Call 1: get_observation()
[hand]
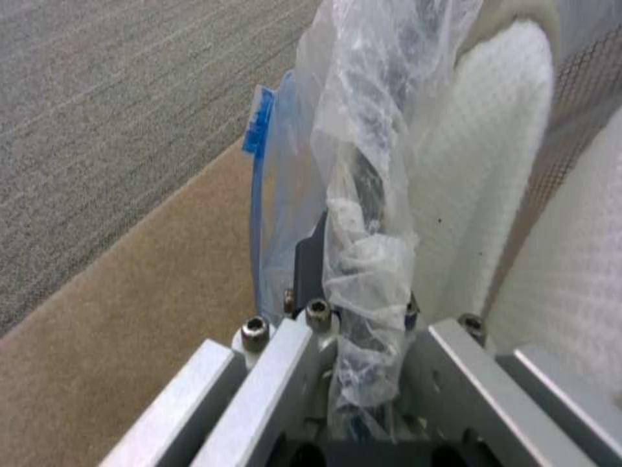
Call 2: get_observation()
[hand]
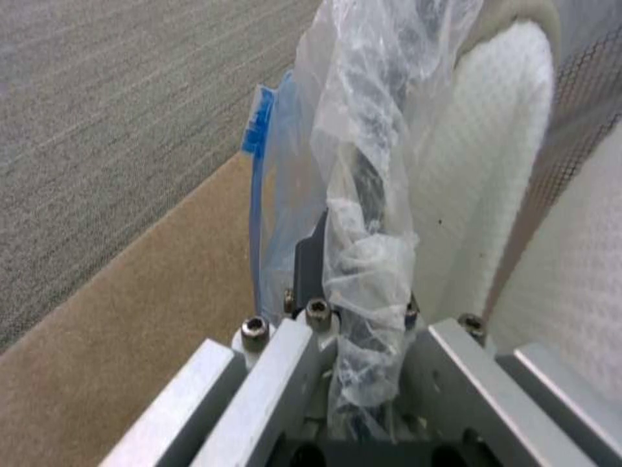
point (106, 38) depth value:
73.7 cm
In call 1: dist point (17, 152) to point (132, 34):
28.2 cm
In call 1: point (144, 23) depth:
66.2 cm
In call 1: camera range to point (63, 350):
36.1 cm
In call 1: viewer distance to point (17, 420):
32.7 cm
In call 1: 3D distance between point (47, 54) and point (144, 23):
17.9 cm
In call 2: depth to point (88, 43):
71.7 cm
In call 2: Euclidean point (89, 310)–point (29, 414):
10.5 cm
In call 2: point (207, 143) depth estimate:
62.9 cm
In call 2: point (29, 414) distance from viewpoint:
36.2 cm
